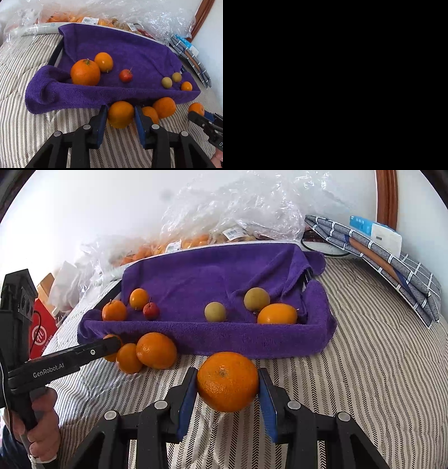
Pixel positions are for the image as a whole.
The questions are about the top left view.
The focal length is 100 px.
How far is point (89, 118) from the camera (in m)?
0.119
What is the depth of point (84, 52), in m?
0.193
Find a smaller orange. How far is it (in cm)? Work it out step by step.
Pixel: (103, 62)
Endpoints: (98, 53), (110, 70)
Size in the image = √((110 - 98)² + (70 - 53)²) = 21 px
Physical size ≈ 3.6 cm
Depth = focal length × physical size / size in the image = 100 × 3.6 / 21 = 17.1 cm
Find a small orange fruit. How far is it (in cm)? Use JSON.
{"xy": [186, 86], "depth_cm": 20.1}
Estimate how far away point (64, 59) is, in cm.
15.6
